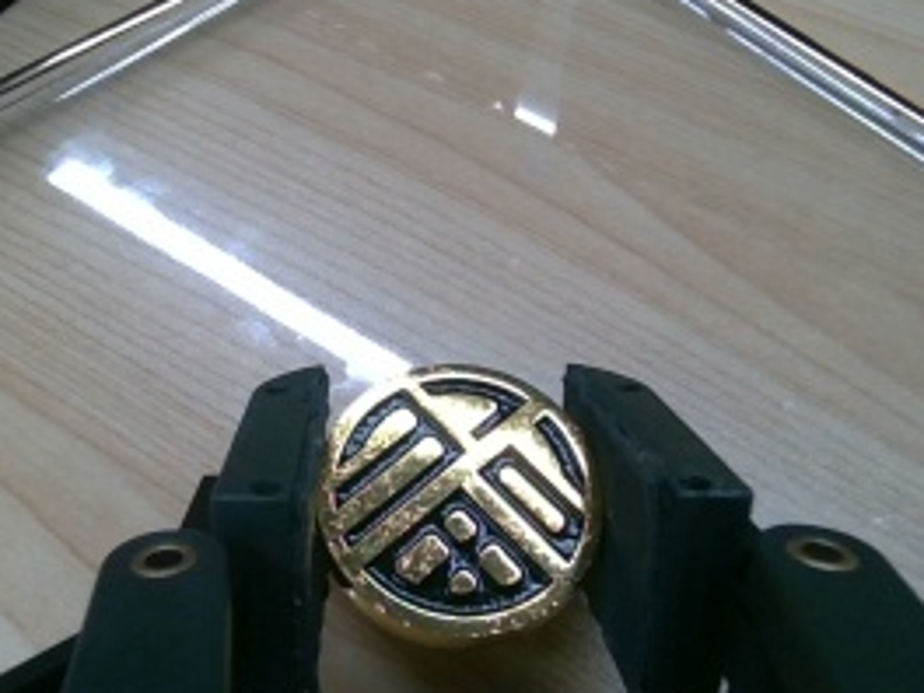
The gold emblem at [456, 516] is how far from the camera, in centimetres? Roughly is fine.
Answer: 8
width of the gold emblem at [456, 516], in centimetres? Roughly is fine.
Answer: 3
